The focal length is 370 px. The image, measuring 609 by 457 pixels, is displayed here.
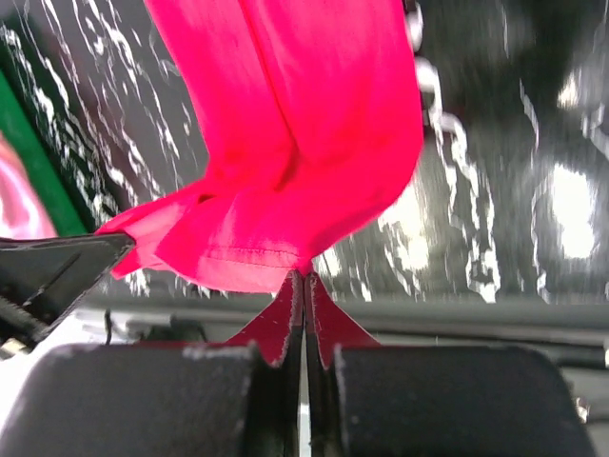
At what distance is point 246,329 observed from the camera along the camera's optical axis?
91 mm

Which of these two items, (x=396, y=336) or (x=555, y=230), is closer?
(x=555, y=230)

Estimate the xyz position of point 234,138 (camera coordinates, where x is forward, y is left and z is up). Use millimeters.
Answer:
(333, 66, 84)

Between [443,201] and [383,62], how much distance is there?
10.6cm

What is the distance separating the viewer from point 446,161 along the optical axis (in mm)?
259

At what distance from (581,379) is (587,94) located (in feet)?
0.663

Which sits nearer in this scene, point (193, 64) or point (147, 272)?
point (193, 64)

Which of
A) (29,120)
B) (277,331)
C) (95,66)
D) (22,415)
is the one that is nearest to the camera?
(22,415)

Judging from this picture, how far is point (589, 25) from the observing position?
0.193 metres

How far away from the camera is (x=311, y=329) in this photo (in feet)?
0.296

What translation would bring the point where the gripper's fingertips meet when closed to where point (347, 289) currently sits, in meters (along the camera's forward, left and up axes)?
(0.207, -0.039, -0.035)

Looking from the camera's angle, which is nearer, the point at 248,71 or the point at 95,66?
the point at 248,71

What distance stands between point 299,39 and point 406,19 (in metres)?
0.076

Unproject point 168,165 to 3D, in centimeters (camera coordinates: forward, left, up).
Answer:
(41.0, 15.4, 7.4)

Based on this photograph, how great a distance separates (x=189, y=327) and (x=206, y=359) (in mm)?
544

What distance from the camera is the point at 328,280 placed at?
0.362 m

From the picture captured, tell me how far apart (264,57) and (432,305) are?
0.242 metres

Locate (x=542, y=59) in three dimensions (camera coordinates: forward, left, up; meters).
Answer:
(0.208, -0.132, 0.098)

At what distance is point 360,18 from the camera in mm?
242

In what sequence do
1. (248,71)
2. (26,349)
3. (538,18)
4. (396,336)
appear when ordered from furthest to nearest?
(396,336), (248,71), (26,349), (538,18)

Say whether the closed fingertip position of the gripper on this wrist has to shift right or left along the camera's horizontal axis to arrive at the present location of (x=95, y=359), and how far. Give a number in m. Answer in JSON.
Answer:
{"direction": "left", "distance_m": 0.018}

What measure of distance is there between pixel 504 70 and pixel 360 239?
163mm

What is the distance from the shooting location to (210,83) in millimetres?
319

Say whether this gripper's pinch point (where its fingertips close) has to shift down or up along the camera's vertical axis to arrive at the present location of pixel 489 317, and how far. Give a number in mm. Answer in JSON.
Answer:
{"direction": "down", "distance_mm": 48}

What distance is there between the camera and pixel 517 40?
21.0 centimetres

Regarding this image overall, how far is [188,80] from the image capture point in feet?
1.082

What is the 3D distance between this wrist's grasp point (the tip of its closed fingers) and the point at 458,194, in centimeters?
16.5
